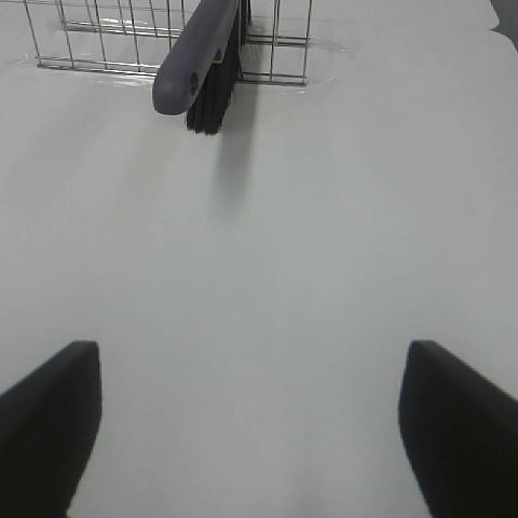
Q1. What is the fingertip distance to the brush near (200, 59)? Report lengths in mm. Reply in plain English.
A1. The brush near (200, 59) lies roughly 317 mm from the fingertips.

